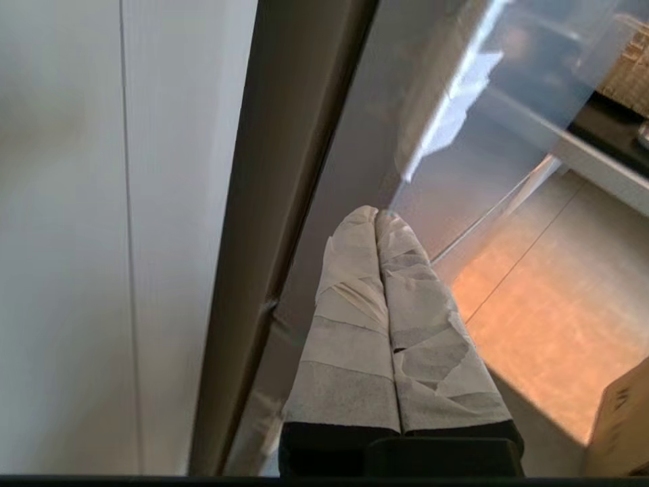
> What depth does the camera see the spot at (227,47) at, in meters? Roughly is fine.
0.18
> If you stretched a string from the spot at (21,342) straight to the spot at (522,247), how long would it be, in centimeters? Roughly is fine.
199
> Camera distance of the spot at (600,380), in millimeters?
1479
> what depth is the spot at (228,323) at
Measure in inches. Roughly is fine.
13
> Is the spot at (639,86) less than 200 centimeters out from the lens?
Yes
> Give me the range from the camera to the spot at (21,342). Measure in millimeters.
182
